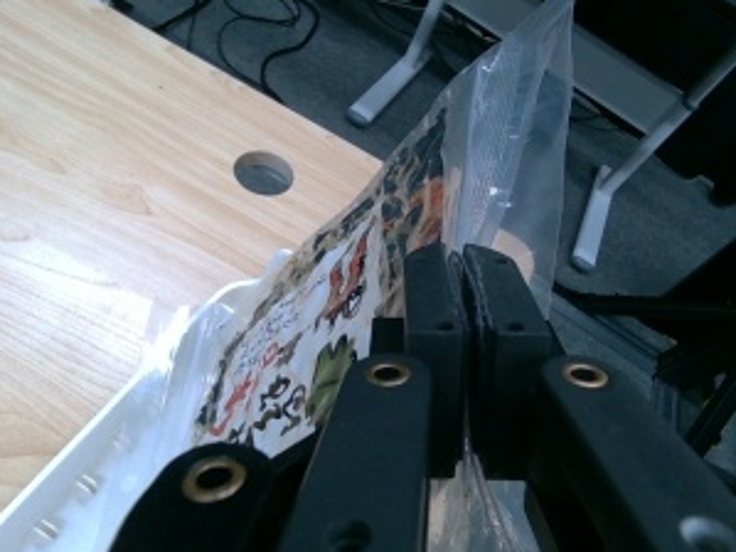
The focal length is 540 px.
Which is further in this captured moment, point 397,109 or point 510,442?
point 397,109

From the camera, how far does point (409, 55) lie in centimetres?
156.2

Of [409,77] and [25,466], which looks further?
[409,77]

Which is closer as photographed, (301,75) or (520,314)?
(520,314)

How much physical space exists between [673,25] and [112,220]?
4.602 ft

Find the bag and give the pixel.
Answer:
[503,124]

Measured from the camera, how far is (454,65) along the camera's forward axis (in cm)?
170.4

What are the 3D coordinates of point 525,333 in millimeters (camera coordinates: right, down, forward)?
(23, 8, 77)

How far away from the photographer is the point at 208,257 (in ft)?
1.303

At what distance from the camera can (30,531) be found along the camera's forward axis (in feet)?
0.874

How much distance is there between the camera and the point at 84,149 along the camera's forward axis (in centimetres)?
41.5

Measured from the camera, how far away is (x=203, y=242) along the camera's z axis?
0.401 metres

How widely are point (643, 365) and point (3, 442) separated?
4.189 feet

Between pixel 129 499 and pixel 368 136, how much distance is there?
120.6 centimetres

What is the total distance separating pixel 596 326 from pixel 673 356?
188 mm

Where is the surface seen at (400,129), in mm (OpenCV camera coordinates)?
(89, -399, 1452)

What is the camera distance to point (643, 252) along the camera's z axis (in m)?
1.499

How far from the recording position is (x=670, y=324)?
121.1 cm
